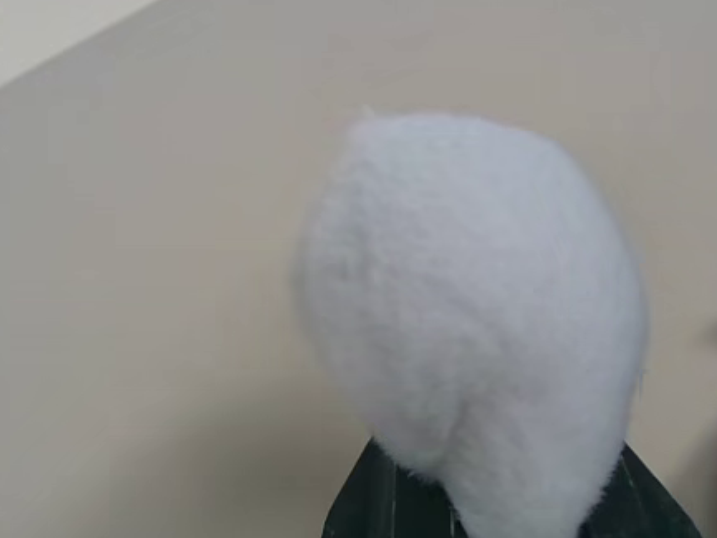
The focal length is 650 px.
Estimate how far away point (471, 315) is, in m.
0.06
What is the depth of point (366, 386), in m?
0.07
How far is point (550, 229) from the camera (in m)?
0.06
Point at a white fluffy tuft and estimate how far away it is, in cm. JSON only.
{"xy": [469, 292], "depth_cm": 6.0}
